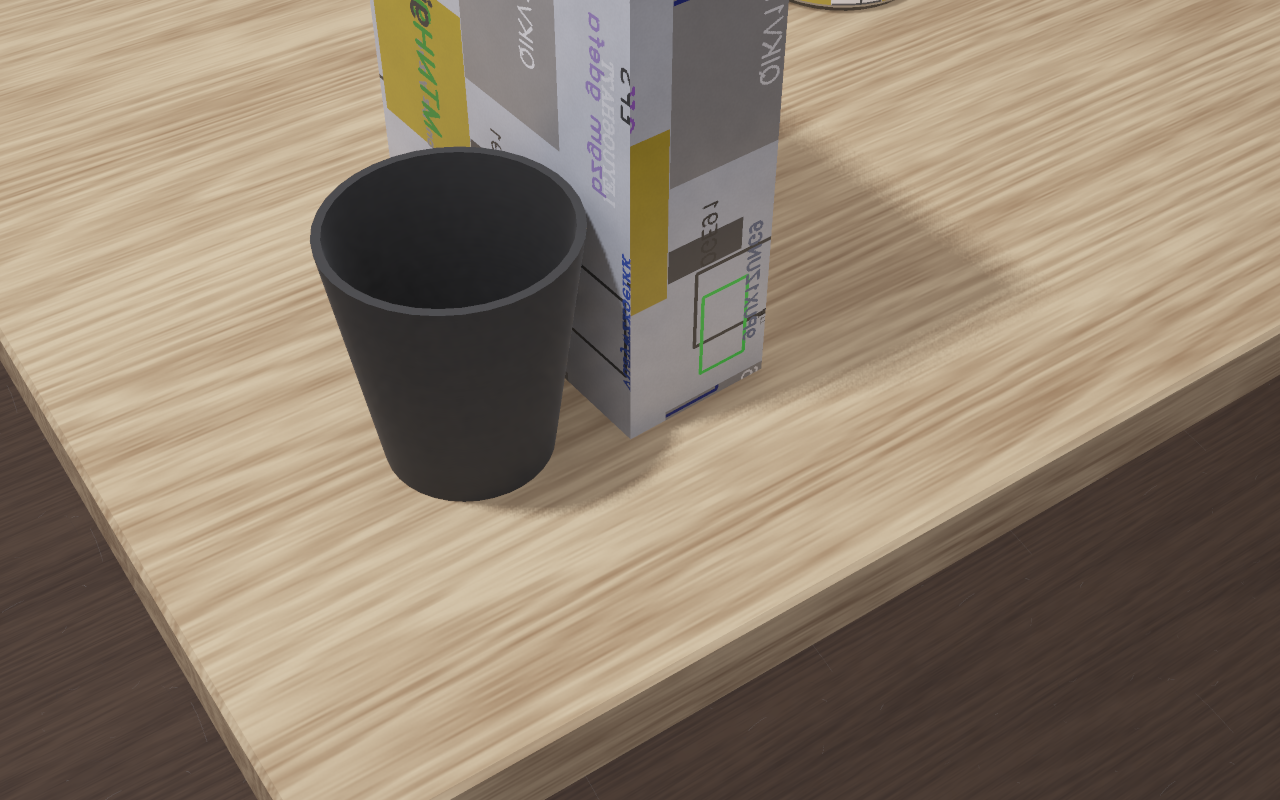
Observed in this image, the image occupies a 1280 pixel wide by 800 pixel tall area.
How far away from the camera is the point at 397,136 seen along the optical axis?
22.84 inches

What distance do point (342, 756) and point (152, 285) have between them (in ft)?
0.741

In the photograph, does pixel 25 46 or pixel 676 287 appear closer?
pixel 676 287

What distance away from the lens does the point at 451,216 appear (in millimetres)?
511

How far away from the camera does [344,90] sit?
0.684 metres

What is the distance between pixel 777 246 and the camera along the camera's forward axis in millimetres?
607

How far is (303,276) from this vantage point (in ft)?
1.947

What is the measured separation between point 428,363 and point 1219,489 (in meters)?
1.412

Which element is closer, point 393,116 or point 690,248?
point 690,248

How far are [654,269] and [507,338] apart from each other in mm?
58

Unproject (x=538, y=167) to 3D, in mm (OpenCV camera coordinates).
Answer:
(-31, -72, 492)

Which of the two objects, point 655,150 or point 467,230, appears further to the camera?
point 467,230

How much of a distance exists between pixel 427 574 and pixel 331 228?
10.9cm

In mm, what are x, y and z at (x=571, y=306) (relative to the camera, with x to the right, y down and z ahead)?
(-20, -28, 477)

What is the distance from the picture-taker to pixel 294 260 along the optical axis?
0.600m

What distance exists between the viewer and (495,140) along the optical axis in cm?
51.7

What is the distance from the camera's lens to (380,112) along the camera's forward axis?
26.45 inches
